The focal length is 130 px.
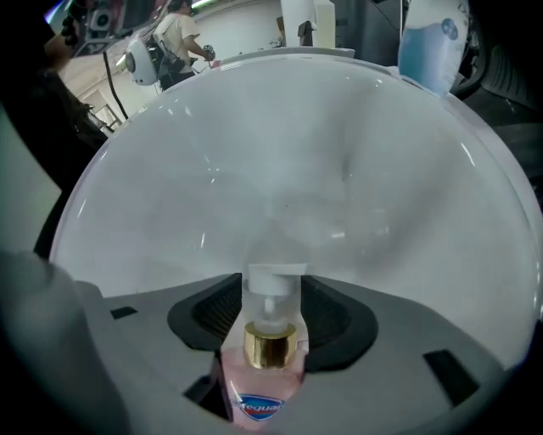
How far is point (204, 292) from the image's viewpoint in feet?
0.199
